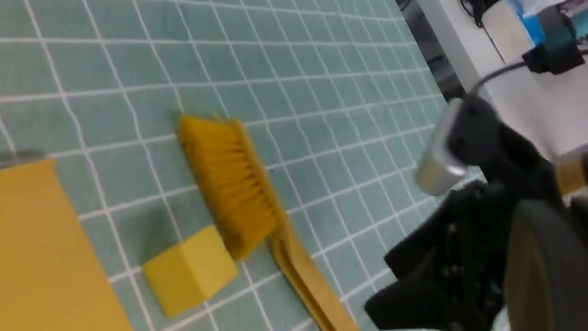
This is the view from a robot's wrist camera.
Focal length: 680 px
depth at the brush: 0.48 metres
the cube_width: 0.05 metres
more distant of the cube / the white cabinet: the white cabinet
